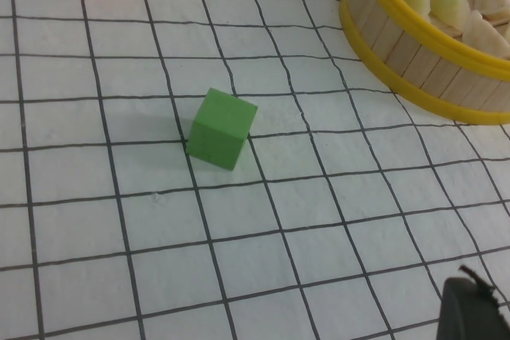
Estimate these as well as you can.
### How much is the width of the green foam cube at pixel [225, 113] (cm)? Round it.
4

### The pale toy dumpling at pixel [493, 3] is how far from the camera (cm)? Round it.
51

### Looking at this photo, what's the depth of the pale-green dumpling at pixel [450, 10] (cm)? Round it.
49

